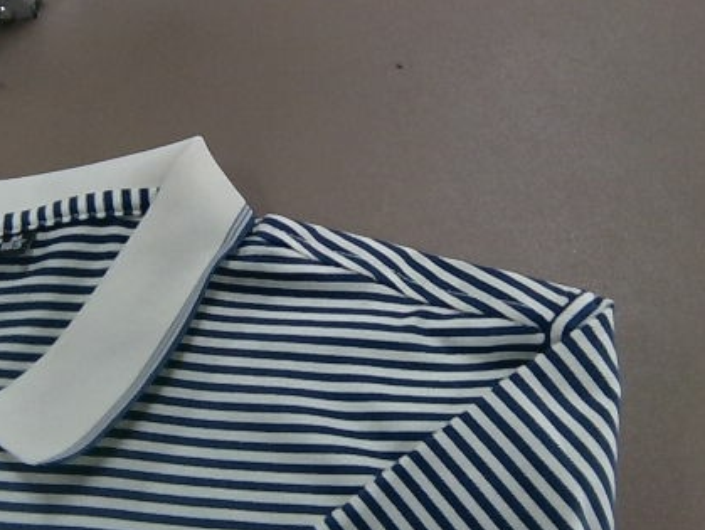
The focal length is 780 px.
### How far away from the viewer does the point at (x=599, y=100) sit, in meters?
0.303 m

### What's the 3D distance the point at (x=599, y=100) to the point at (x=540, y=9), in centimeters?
5.1 cm

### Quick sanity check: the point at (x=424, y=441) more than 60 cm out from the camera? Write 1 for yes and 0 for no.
0

